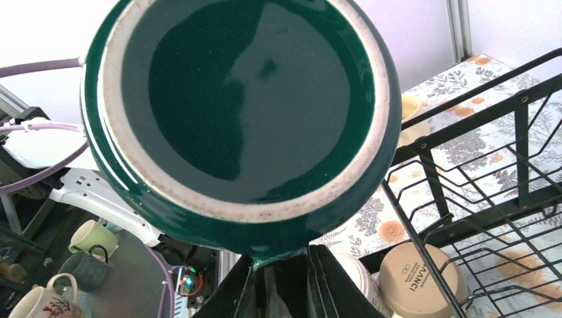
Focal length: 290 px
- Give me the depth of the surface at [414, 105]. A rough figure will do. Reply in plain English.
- In this image, the depth of the surface at [414, 105] is roughly 58 cm.
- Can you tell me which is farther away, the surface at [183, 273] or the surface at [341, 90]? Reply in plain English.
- Between the surface at [183, 273] and the surface at [341, 90], the more distant from the lens is the surface at [183, 273].
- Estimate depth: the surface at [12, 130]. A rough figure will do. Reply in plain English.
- Seen from the camera, the surface at [12, 130] lies at a depth of 39 cm.
